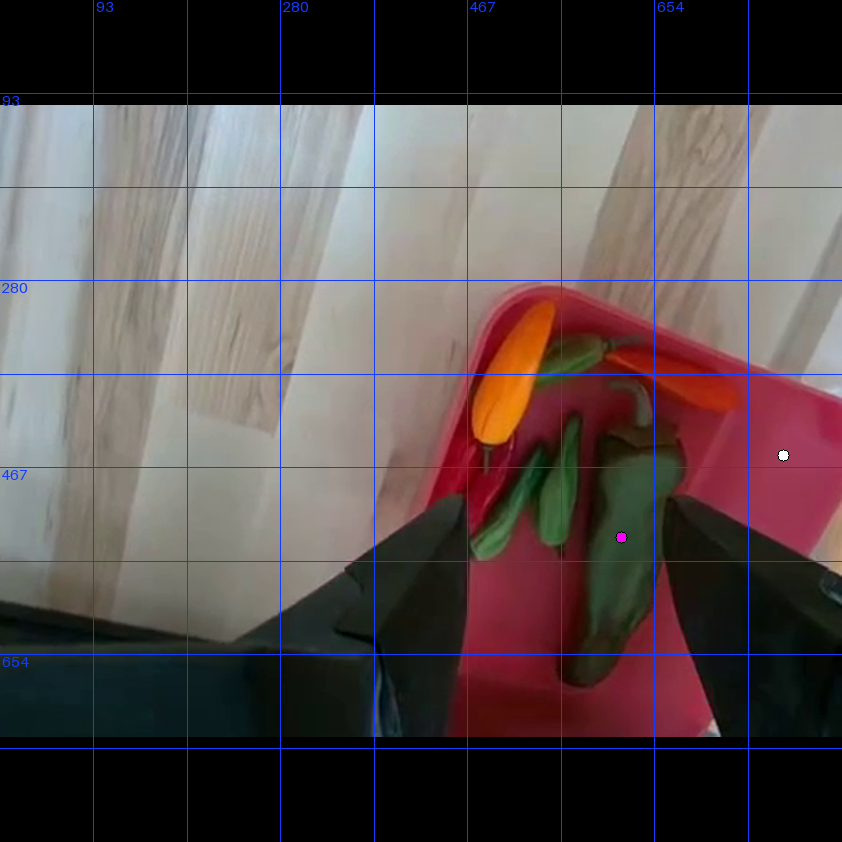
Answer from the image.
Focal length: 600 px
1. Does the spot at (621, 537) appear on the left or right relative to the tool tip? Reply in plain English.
From the hand's current position, the spot at (621, 537) is to the right.
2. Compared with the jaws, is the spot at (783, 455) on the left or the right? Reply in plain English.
Relative to the gripper, the spot at (783, 455) is on the right.
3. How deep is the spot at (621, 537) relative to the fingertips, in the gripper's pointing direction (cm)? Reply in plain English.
Moving straight along its axis, the tool tip reaches the level of the spot at (621, 537) after 9.6 cm.
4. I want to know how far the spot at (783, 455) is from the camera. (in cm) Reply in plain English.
In this image, the depth of the spot at (783, 455) is roughly 21.1 cm.
